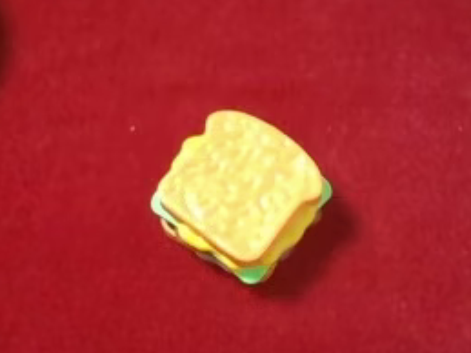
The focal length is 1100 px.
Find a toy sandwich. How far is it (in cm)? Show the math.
Position in the image: (240, 195)
Edge pixels: (181, 153), (302, 236)
Span in pixels = √((302 − 181)² + (236 − 153)²) = 147 px
Physical span ≈ 5.5 cm
Distance = focal length × physical span ÷ span in pixels = 1100 × 5.5 ÷ 147 = 41.2 cm
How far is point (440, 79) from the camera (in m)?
0.464
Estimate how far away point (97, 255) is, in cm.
43.2
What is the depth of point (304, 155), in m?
0.417
